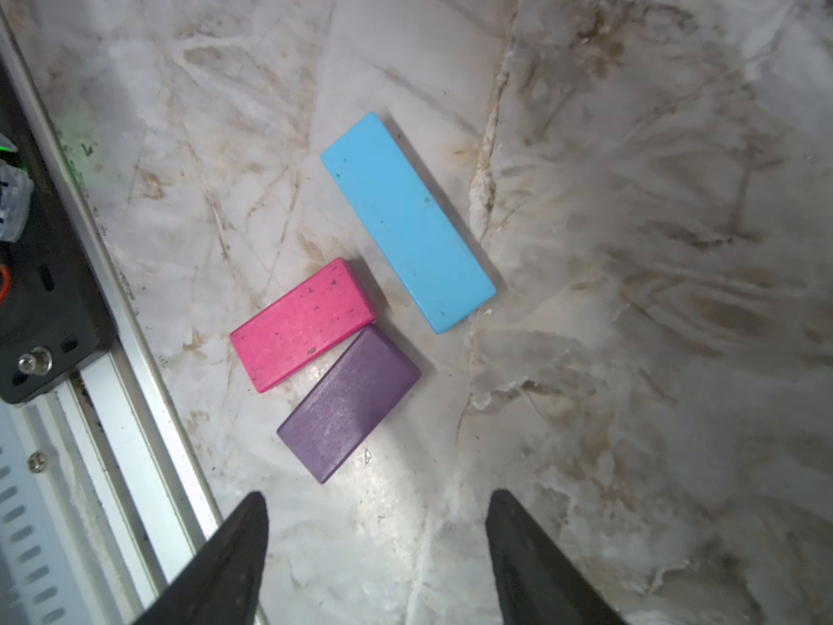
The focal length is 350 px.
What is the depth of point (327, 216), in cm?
16.1
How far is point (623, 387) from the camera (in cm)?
14.0
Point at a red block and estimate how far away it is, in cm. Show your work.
Position in the image: (325, 309)
Edges: (242, 363), (359, 286)
Size in the image = sqrt((359 - 242)^2 + (363 - 286)^2) = 140 px
Physical size: about 6.0 cm
Distance = focal length * physical size / size in the image = 350 * 6.0 / 140 = 15.0 cm
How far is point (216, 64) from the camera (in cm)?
17.1
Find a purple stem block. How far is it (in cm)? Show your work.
Position in the image: (370, 378)
Edges: (297, 457), (397, 347)
Size in the image = sqrt((397 - 297)^2 + (457 - 347)^2) = 149 px
Physical size: about 6.1 cm
Distance = focal length * physical size / size in the image = 350 * 6.1 / 149 = 14.3 cm
